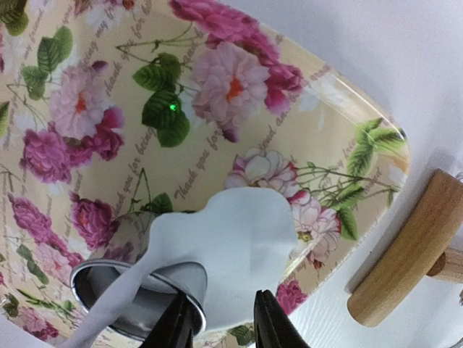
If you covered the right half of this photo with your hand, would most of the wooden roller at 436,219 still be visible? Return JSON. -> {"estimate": "no"}
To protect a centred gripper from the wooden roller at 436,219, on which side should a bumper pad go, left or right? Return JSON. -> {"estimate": "right"}
